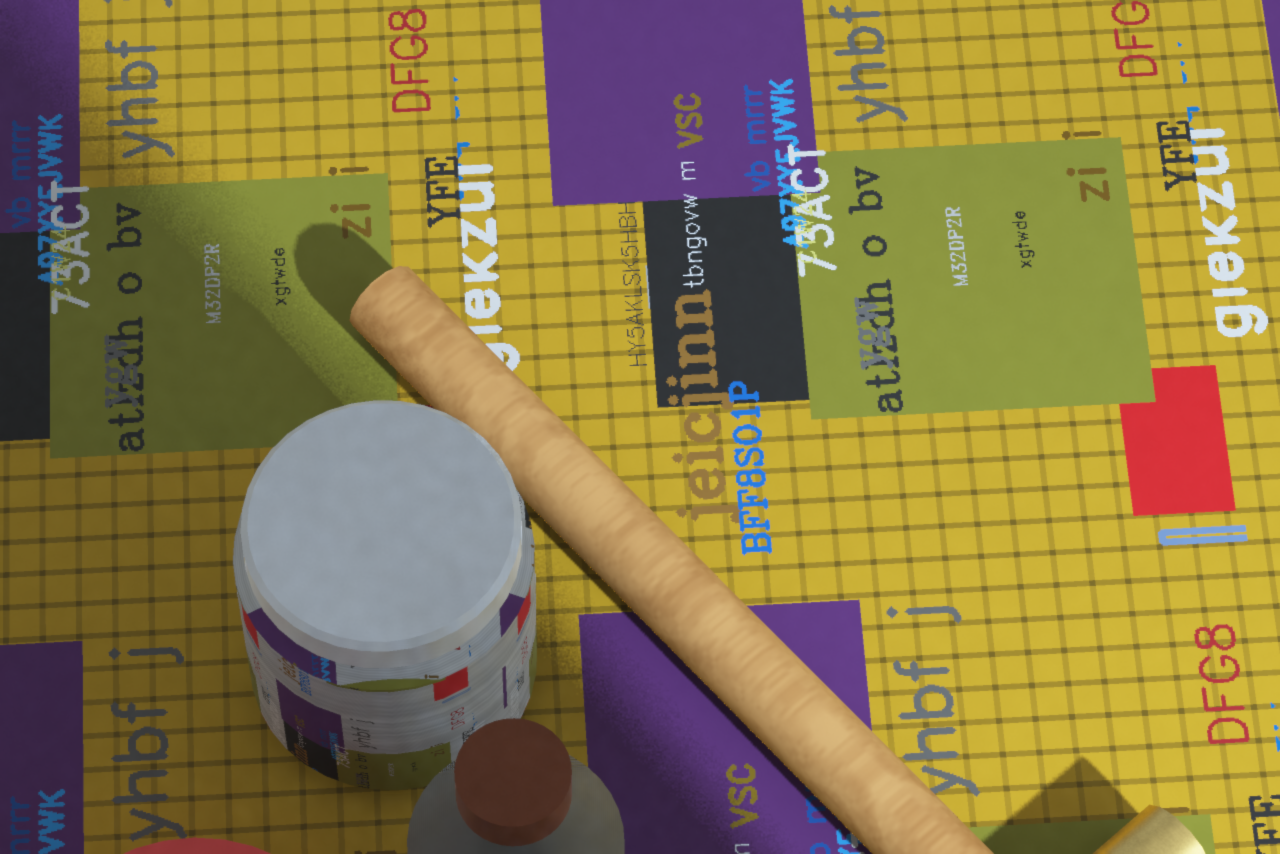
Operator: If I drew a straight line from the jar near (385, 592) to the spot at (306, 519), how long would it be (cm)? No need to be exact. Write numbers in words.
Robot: three centimetres
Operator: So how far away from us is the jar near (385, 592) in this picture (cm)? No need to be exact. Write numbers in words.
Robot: one hundred twenty-two centimetres
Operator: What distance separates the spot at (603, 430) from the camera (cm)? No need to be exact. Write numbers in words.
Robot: one hundred thirty-six centimetres
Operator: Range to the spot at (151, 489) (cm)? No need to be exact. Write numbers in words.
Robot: one hundred thirty-five centimetres
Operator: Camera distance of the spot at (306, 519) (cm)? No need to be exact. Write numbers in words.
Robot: one hundred twenty-three centimetres
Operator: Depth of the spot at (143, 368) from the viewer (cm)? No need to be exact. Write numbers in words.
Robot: one hundred thirty-six centimetres
